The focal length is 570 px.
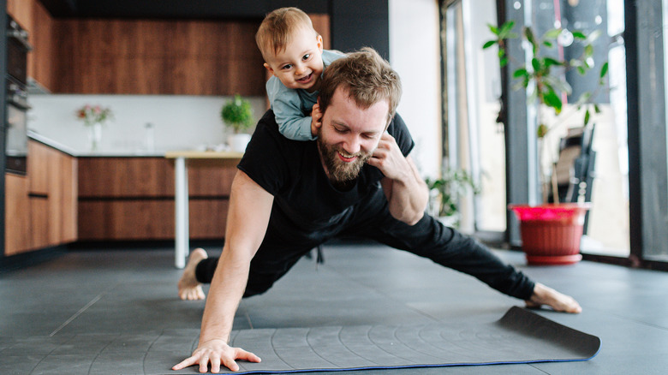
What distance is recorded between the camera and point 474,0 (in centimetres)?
628

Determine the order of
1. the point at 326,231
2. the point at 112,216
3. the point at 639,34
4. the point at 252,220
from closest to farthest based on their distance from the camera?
the point at 252,220, the point at 326,231, the point at 639,34, the point at 112,216

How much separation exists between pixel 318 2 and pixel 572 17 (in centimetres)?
287

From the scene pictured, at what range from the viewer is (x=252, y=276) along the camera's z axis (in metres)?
2.08

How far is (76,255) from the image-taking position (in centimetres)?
537

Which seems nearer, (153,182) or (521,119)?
(521,119)

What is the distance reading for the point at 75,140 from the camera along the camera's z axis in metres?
6.71

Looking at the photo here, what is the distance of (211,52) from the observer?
6668 mm

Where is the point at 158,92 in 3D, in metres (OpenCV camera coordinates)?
(-2.04, -1.11, 6.60)

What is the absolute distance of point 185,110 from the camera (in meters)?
6.89

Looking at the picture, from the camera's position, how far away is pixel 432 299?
8.41ft

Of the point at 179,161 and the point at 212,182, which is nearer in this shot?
the point at 179,161

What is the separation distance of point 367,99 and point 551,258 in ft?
9.78

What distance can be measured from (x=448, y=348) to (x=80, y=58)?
6.17m

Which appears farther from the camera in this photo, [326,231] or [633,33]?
[633,33]

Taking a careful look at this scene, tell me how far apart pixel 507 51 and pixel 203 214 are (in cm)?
353

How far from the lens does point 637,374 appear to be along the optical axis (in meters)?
1.34

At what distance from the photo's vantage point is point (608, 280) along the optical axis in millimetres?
3127

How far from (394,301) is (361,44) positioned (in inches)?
173

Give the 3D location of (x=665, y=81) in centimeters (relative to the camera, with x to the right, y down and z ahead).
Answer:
(209, -67, 359)

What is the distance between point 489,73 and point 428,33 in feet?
4.34

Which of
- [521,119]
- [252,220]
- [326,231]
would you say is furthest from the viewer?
[521,119]

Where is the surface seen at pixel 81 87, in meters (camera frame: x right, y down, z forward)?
(-2.89, -1.14, 6.51)
